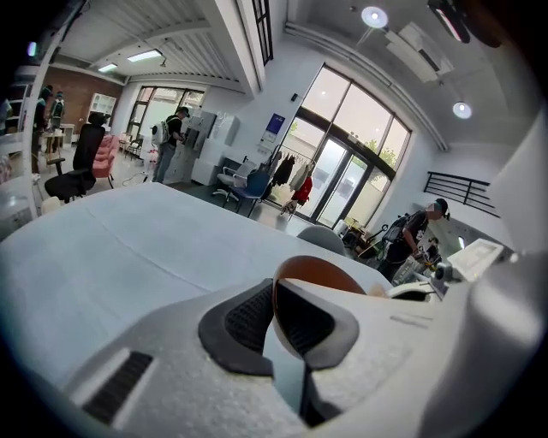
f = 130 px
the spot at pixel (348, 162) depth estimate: 3.19 meters
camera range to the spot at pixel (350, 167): 3.24 meters
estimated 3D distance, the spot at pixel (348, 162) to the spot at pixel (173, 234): 4.04 meters
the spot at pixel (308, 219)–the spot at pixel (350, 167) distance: 1.94 meters
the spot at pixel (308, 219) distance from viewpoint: 3.71 meters
